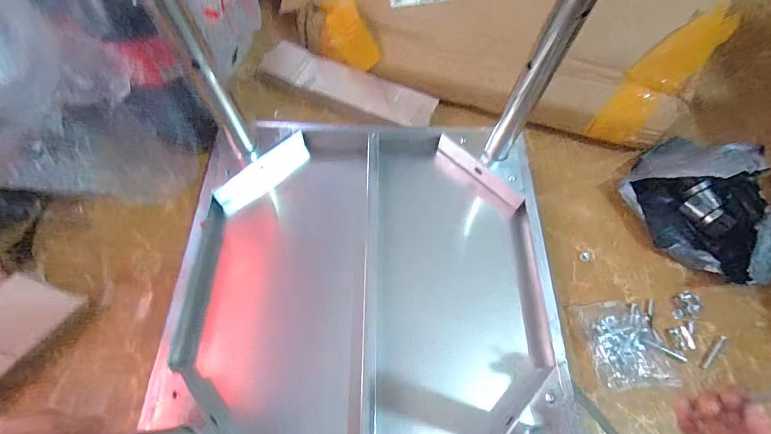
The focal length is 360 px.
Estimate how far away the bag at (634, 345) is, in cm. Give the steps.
Endpoints: (574, 309), (681, 385)
True size ≈ 17.5 cm
Size in the image = √((681 − 574)² + (385 − 309)²) = 131 px
Distance from the camera = focal length × true size / size in the image = 360 × 17.5 / 131 = 48.1 cm
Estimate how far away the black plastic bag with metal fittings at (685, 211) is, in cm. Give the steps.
Endpoints: (626, 205), (770, 205)
True size ≈ 21.2 cm
Size in the image = 770 − 626 = 144 px
Distance from the camera = focal length × true size / size in the image = 360 × 21.2 / 144 = 53.0 cm
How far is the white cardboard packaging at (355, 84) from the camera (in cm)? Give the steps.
Endpoints: (262, 58), (429, 121)
True size ≈ 31.7 cm
Size in the image = √((429 − 262)² + (121 − 58)²) = 178 px
Distance from the camera = focal length × true size / size in the image = 360 × 31.7 / 178 = 64.1 cm
